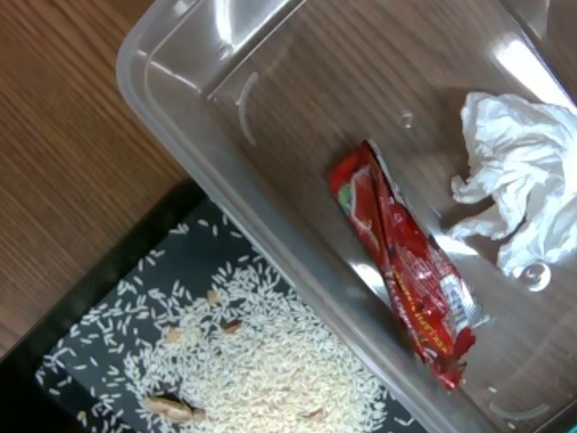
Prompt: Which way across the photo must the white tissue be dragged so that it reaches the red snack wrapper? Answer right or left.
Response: left

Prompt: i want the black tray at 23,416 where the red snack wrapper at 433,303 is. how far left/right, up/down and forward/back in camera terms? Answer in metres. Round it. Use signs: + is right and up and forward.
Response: 0.23, 0.07, -0.01

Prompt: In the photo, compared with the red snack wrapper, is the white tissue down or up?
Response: up

